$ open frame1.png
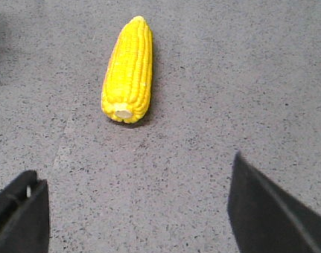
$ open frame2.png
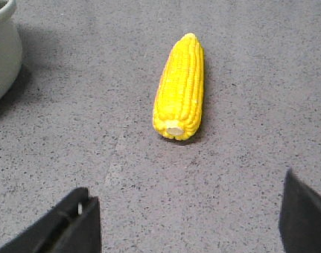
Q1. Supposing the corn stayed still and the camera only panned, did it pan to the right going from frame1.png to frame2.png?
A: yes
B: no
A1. B: no

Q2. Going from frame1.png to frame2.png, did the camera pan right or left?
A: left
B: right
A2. A: left

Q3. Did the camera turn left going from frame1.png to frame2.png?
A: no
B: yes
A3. B: yes

